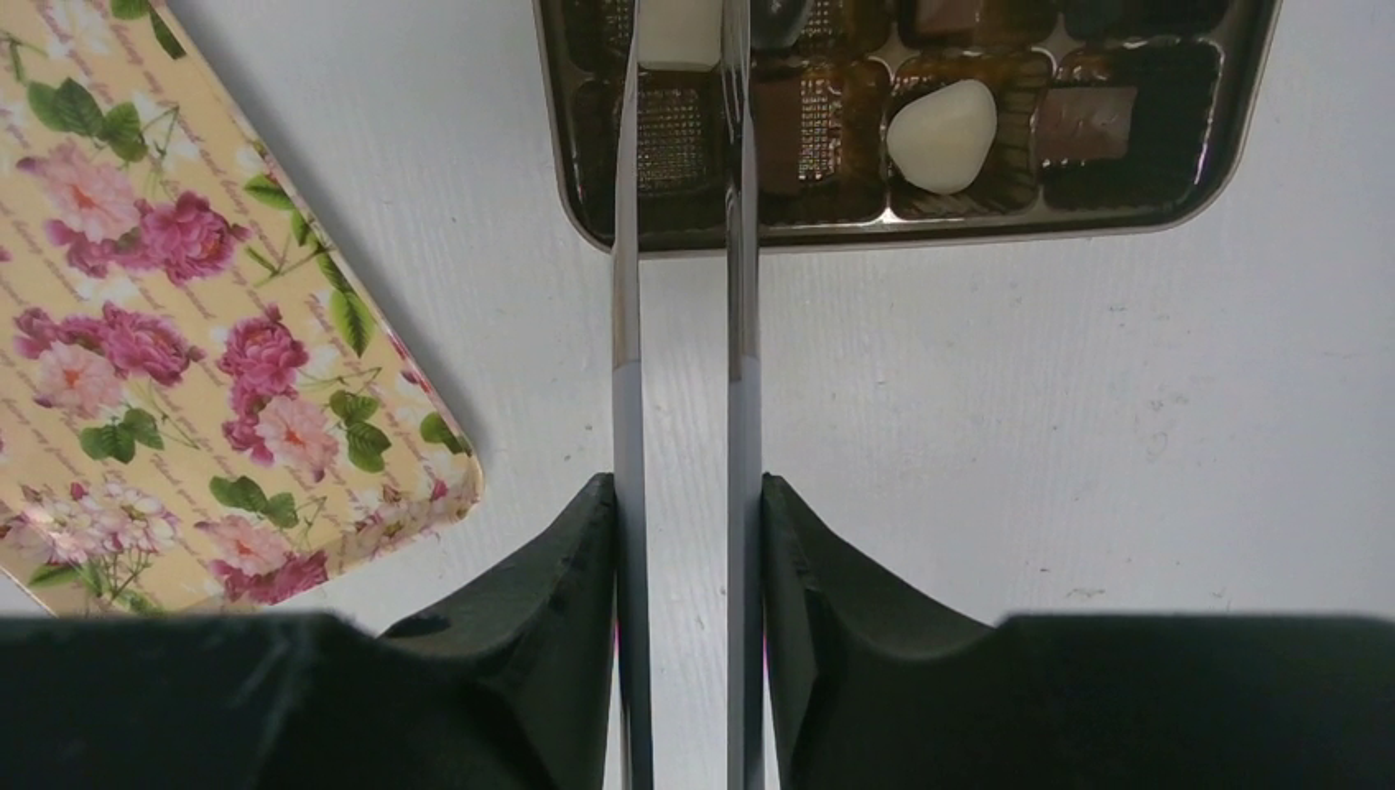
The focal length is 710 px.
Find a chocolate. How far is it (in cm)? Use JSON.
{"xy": [1088, 114], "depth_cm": 19.8}
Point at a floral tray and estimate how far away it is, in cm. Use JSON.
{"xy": [234, 451], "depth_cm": 28.8}
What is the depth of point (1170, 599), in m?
0.319
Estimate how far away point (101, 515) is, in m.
0.302
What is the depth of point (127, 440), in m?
0.285
